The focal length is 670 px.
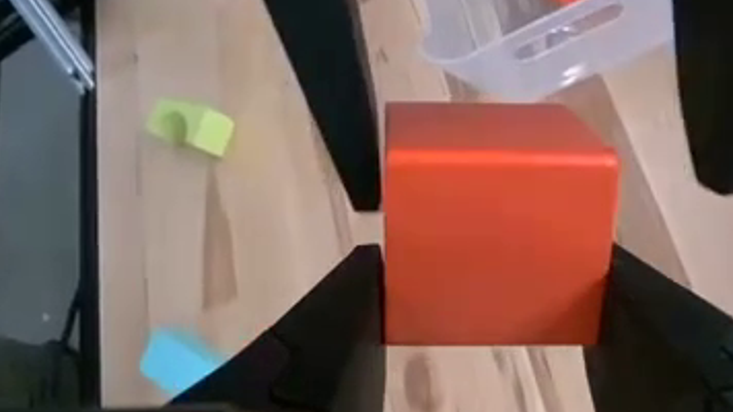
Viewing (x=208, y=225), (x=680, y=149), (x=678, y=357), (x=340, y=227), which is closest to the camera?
(x=678, y=357)

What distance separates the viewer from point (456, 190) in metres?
0.085

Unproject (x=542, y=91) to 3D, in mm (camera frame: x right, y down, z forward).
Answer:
(100, -65, 370)

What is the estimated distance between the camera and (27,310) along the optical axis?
207.7 cm

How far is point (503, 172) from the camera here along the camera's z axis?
84 mm

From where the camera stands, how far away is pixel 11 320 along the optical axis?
2109 millimetres

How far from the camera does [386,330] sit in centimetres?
9.4

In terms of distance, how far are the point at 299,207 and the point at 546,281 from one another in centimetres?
37.0

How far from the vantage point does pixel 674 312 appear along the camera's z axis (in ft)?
0.254

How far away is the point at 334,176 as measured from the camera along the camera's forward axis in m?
0.444

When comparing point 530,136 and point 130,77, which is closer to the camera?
point 530,136

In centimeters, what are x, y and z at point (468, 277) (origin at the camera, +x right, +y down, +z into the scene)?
(1.4, 0.9, 9.0)

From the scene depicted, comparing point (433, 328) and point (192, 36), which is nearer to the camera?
point (433, 328)

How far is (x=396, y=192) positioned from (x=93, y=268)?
0.513m

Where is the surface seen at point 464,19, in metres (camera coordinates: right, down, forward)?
(0.063, -0.119, 0.417)

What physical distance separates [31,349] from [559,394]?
0.389 metres

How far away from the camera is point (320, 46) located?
0.087 metres

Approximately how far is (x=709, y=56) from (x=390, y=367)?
0.319 metres

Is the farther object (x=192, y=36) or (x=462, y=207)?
(x=192, y=36)

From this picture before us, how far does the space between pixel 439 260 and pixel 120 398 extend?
1.518 ft

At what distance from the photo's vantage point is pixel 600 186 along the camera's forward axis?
8.4 centimetres

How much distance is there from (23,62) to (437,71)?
2.499 metres

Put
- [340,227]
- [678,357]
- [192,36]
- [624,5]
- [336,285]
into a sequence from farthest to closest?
[192,36], [340,227], [624,5], [336,285], [678,357]
